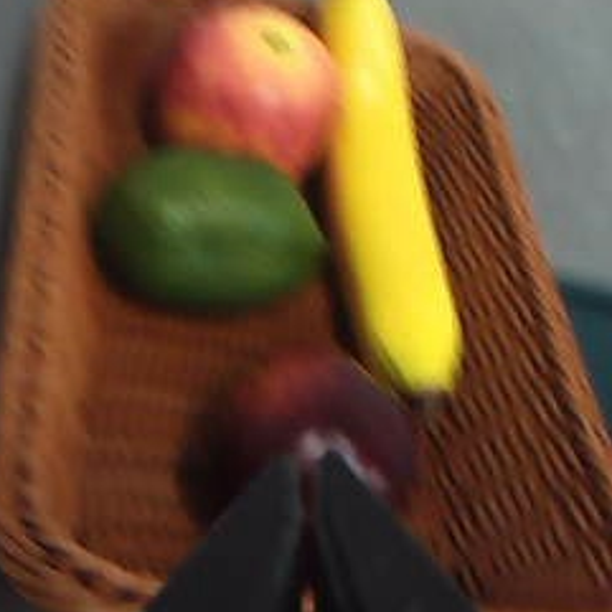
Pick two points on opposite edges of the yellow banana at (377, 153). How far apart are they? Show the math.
Real size ≈ 3.7 cm
Edges: (329, 163), (417, 146)
Apparent size = √((417 − 329)² + (163 − 146)²) = 90 px
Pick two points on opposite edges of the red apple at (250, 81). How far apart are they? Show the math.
Real size ≈ 6.2 cm
Edges: (174, 57), (331, 108)
Apparent size = √((331 − 174)² + (108 − 57)²) = 165 px
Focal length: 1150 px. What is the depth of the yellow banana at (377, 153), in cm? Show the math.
Depth = focal length × real size ÷ apparent size = 1150 × 3.7 ÷ 90 = 47.3 cm
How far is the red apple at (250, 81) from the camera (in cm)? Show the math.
Depth = focal length × real size ÷ apparent size = 1150 × 6.2 ÷ 165 = 43.2 cm
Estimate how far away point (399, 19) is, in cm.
65.1
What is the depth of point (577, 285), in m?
0.535
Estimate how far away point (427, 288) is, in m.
0.413
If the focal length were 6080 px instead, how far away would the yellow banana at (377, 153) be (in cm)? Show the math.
Depth = focal length × real size ÷ apparent size = 6080 × 3.7 ÷ 90 = 250.0 cm
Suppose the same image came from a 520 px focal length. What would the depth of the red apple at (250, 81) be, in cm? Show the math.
Depth = focal length × real size ÷ apparent size = 520 × 6.2 ÷ 165 = 19.5 cm
